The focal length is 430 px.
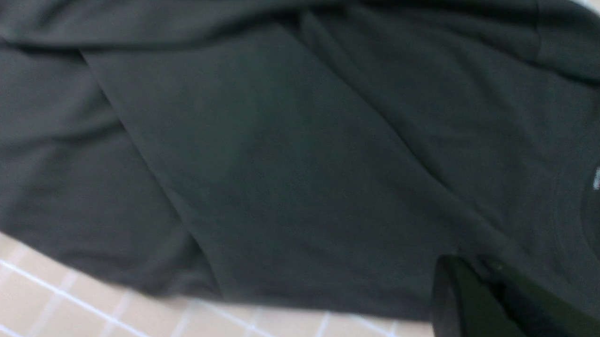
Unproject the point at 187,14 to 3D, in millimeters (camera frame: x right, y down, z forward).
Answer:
(-104, -143, 403)

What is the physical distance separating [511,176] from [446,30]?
0.148 metres

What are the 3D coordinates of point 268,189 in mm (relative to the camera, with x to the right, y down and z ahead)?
(-25, 18, 349)

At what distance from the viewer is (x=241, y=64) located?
38.5 cm

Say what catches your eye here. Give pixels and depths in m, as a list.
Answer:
- shirt (281, 164): 0.356 m

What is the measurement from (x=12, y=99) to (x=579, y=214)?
0.485 meters

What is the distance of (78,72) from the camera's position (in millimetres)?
388

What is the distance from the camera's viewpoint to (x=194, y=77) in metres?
0.383

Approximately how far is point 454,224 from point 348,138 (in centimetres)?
11.0

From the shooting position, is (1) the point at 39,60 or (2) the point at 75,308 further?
(1) the point at 39,60

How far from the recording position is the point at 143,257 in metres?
0.332

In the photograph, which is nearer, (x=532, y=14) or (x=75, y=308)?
(x=75, y=308)

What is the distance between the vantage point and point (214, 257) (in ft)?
1.052

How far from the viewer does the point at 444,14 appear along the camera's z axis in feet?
1.300

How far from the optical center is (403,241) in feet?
1.090

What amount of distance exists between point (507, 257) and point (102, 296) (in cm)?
31.1

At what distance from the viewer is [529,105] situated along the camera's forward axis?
367mm
